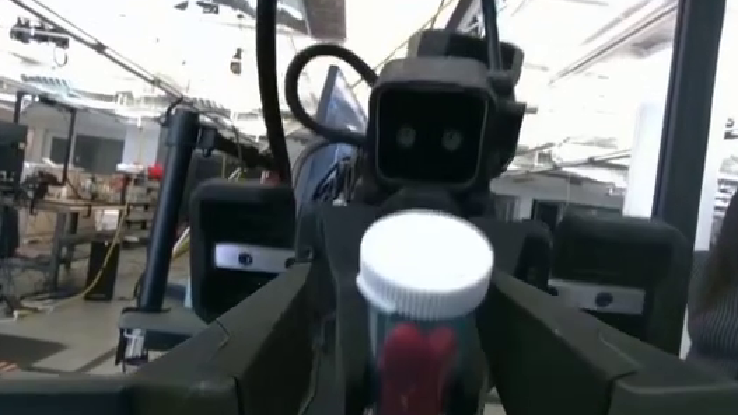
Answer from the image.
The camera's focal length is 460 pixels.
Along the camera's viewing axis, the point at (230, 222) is 0.179 m out.
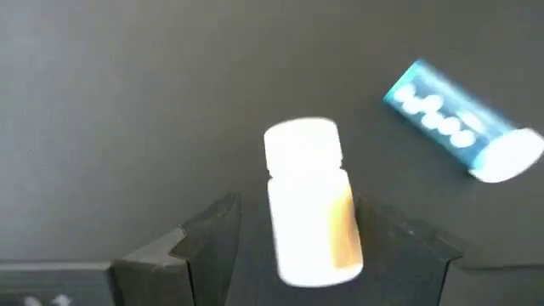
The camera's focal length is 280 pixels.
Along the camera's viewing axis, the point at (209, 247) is 0.069 m out.
